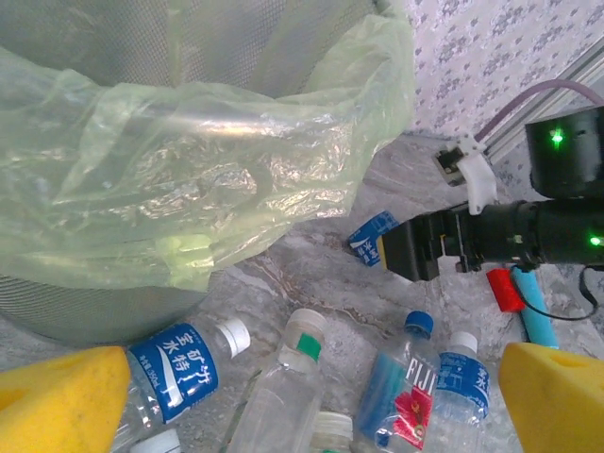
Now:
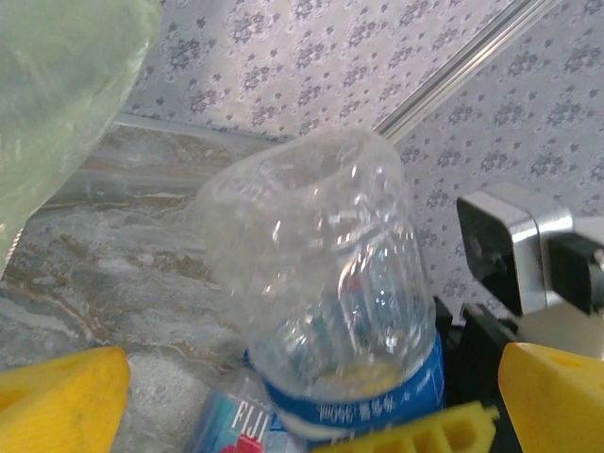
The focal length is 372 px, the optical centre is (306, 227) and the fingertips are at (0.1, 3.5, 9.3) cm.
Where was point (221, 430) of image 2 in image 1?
[397, 380]
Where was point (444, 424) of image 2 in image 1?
out of view
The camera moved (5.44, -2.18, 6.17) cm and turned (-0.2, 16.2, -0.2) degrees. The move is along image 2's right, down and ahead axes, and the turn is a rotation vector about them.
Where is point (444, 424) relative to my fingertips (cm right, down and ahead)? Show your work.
Same point in image 1: out of view, so can't triangulate
Depth by eye ≈ 12.2 cm
Right of the camera ≈ 4.6 cm
Down from the camera ≈ 6.6 cm
From the fingertips = (right, down, depth) − fingertips = (4.6, 6.6, 12.2) − (0.1, 3.5, 9.3) = (4.5, 3.1, 2.9) cm
Between the fingers? no
